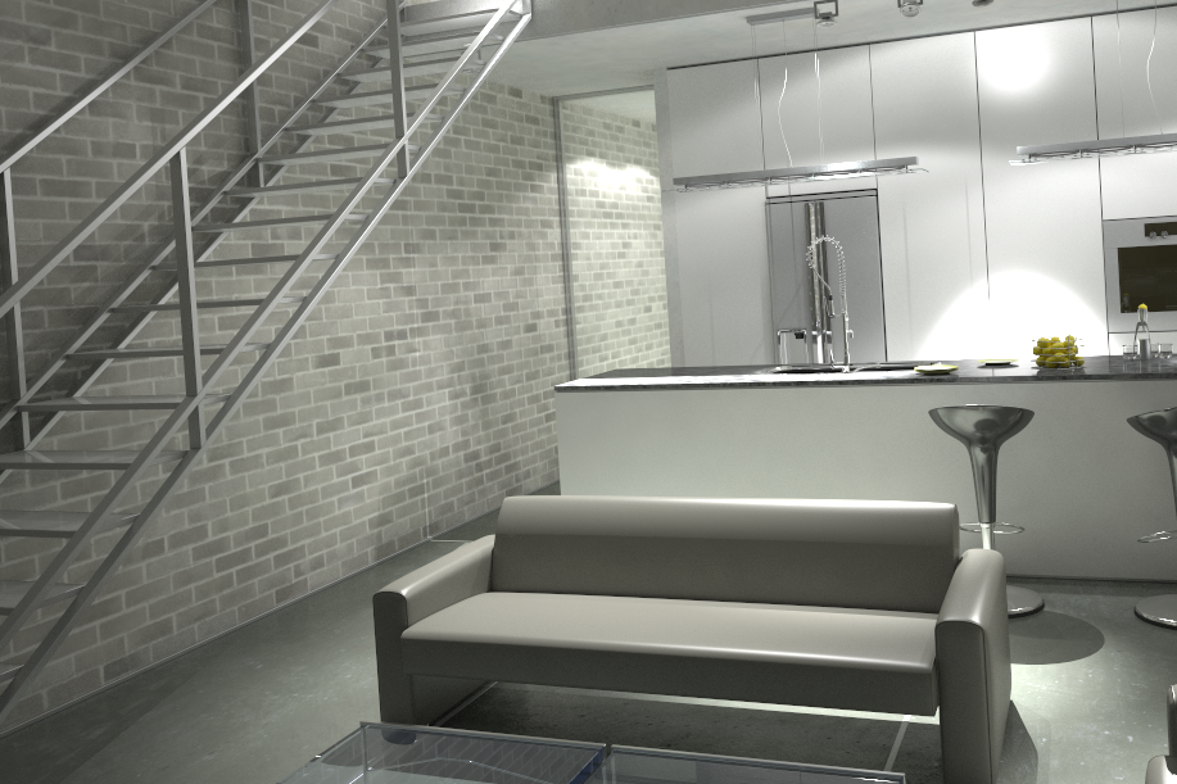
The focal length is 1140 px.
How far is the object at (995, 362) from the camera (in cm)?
605.3
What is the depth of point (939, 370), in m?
5.760
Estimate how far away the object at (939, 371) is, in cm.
576.8
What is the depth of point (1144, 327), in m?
5.745
